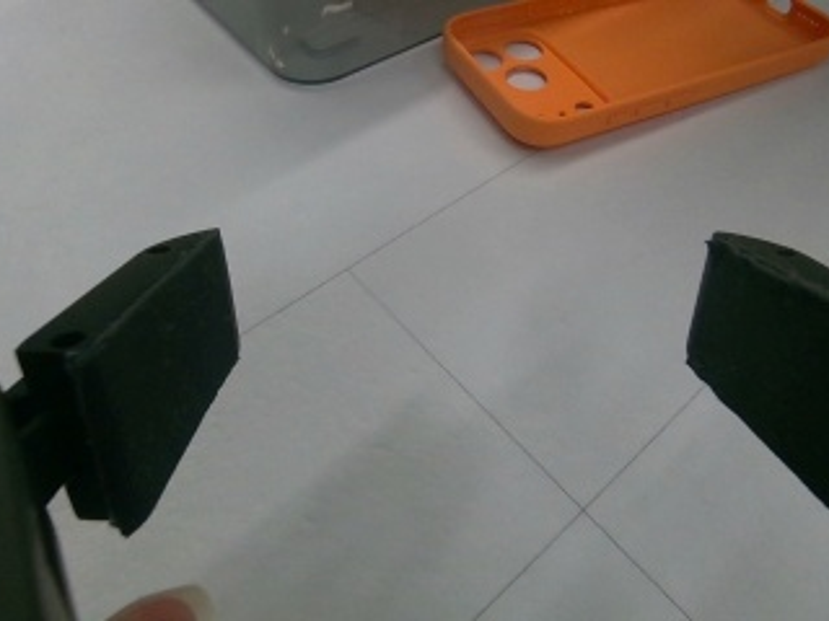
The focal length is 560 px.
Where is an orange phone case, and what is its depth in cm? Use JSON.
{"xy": [576, 68], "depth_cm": 22.0}
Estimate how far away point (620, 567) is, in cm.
12.1
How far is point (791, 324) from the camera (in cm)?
7.4
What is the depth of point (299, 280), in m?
0.165
